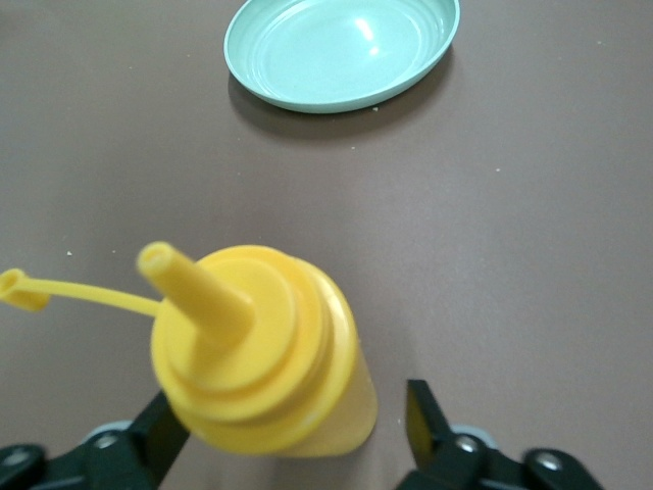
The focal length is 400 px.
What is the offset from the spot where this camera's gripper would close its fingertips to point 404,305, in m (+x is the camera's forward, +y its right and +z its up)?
(0.068, 0.055, 0.025)

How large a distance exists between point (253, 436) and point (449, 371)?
0.503 feet

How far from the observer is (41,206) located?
322mm

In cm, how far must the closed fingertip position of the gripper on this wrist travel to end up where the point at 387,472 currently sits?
7.1

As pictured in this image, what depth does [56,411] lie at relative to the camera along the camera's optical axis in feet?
0.775

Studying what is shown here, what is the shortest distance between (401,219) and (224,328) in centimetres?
19.8

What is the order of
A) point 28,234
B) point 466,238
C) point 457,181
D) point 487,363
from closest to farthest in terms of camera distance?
point 487,363 < point 466,238 < point 457,181 < point 28,234

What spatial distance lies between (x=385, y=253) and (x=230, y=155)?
151 mm

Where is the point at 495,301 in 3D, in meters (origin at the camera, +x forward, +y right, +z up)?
(0.223, 0.094, -0.031)

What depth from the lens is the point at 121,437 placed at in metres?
0.110

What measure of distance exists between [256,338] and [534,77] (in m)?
0.315

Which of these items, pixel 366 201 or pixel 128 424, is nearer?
pixel 128 424

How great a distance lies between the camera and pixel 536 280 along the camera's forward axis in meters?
0.225

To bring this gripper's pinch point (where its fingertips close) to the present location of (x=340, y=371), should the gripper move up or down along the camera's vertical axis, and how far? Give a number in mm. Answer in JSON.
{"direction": "up", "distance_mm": 32}

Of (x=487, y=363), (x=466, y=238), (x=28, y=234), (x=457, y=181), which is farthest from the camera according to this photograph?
(x=28, y=234)

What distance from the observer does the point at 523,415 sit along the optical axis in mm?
194

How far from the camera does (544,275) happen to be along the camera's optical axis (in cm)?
22.6

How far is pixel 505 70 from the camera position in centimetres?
30.7

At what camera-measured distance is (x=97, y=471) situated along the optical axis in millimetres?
95

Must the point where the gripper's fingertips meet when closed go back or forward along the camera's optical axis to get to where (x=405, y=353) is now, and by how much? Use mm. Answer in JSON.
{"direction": "forward", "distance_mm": 54}

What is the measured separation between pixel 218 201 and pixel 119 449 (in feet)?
0.686

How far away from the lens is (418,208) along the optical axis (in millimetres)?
261

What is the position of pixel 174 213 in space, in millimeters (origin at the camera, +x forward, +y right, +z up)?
(294, -115, 24)

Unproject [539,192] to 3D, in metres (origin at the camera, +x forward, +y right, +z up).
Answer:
(0.251, 0.135, 0.035)

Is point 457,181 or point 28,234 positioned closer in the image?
point 457,181

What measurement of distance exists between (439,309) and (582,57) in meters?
0.236

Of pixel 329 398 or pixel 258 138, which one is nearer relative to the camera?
pixel 329 398
